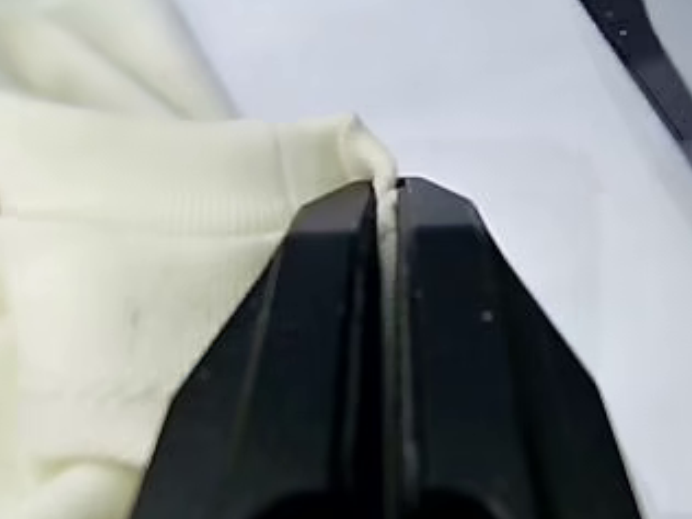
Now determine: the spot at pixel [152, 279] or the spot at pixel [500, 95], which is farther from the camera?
the spot at pixel [500, 95]
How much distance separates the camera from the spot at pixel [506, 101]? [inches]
5.5in
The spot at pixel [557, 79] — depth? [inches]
5.5in
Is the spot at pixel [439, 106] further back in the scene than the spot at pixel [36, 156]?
yes
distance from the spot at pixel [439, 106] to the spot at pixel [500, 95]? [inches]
0.6in
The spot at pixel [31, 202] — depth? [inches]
4.3in
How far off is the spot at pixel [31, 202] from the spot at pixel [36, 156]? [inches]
0.3in
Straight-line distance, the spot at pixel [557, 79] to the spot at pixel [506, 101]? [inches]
0.5in
